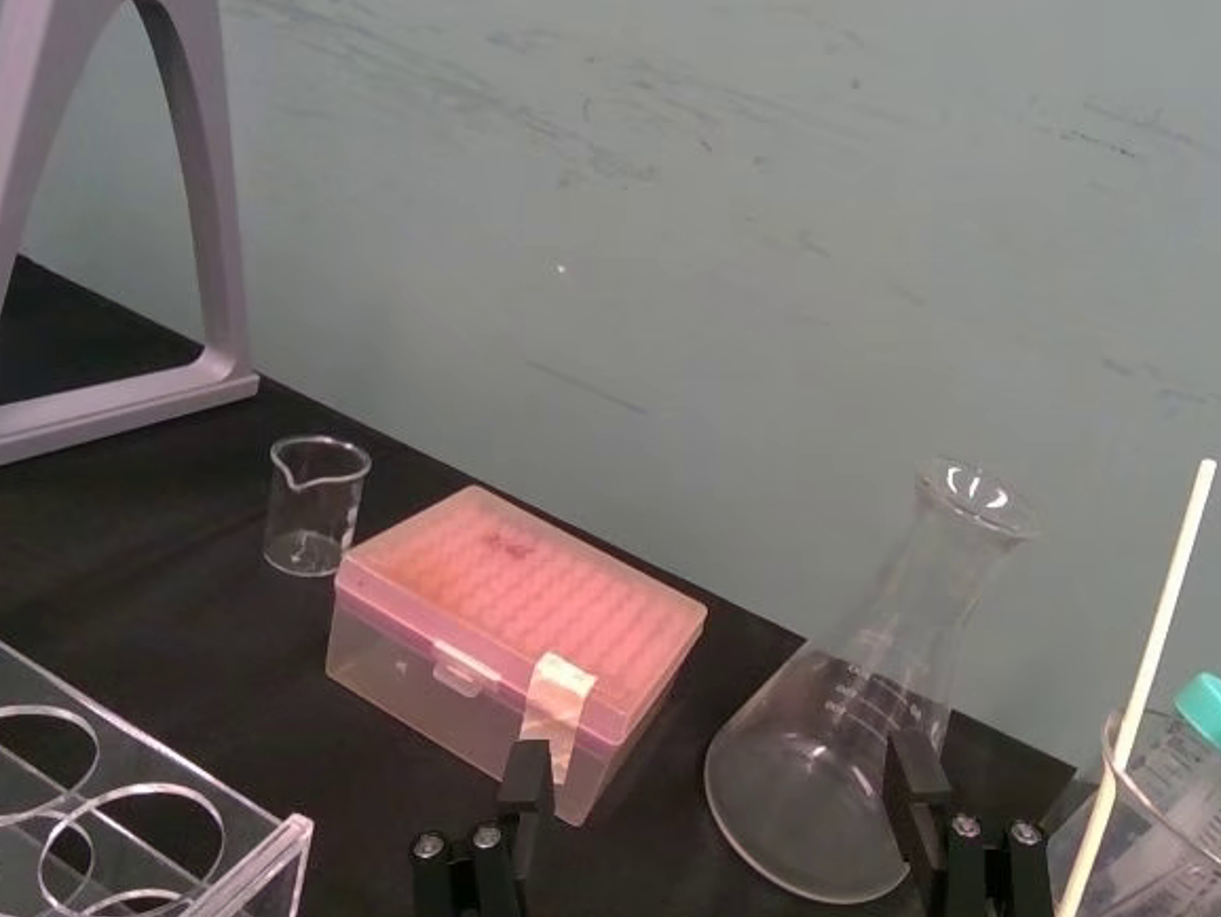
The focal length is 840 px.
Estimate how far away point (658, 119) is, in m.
0.627
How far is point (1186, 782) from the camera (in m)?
0.244
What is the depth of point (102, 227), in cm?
82.4
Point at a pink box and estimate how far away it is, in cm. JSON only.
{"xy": [495, 630], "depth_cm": 28.5}
